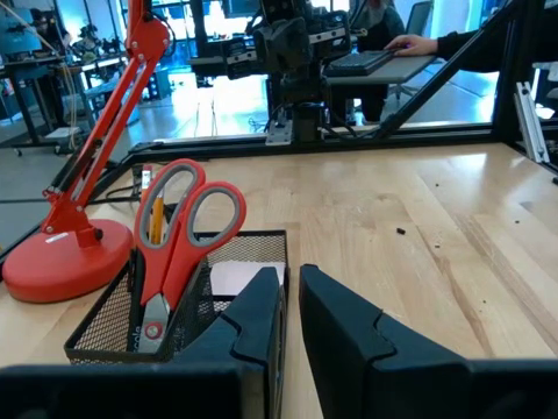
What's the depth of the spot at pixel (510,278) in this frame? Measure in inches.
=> 14.7 in
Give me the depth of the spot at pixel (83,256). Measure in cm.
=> 40.0 cm
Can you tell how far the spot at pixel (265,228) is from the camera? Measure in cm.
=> 48.9 cm
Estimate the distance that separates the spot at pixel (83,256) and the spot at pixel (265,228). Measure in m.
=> 0.220 m
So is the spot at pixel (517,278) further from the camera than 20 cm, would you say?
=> yes
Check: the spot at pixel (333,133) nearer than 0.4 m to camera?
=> no
